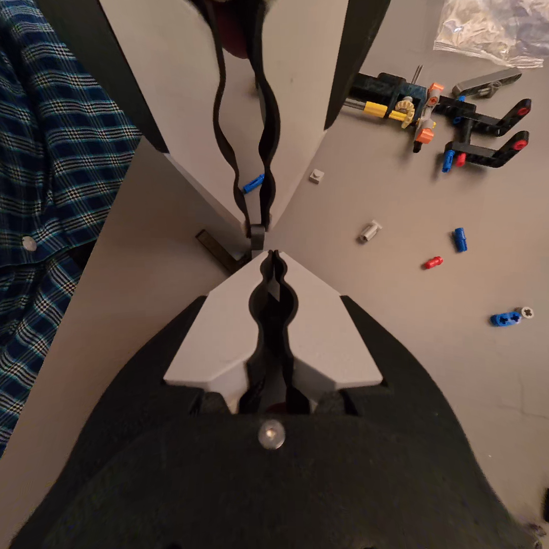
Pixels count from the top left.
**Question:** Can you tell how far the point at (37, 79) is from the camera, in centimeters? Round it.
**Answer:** Roughly 17 cm.

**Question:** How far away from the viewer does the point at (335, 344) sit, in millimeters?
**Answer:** Roughly 75 mm.

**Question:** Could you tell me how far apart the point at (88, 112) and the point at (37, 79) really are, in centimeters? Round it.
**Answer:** Roughly 3 cm.

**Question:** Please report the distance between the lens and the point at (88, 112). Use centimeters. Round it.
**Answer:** Roughly 19 cm.

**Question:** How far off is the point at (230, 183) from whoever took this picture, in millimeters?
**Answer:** Roughly 98 mm.

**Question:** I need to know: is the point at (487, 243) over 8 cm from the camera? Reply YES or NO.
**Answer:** YES.

